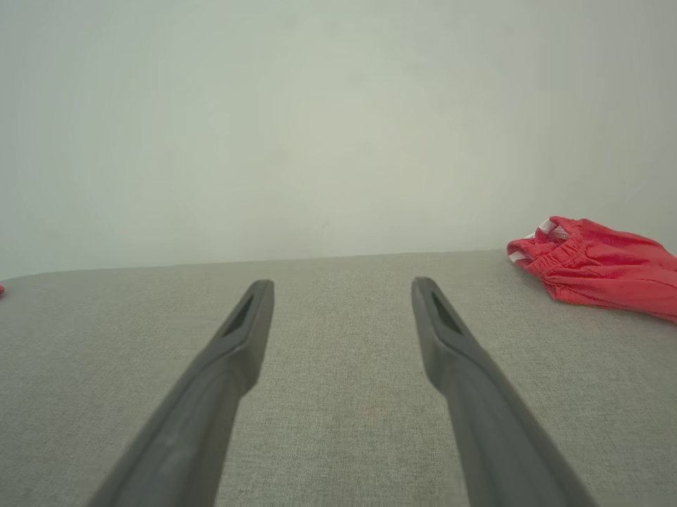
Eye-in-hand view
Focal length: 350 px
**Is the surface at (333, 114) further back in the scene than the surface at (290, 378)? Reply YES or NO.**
YES

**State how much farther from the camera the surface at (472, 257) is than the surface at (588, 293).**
Roughly 13.6 centimeters

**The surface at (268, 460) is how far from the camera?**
Roughly 20.3 centimeters

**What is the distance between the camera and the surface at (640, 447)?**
Roughly 17.8 centimeters

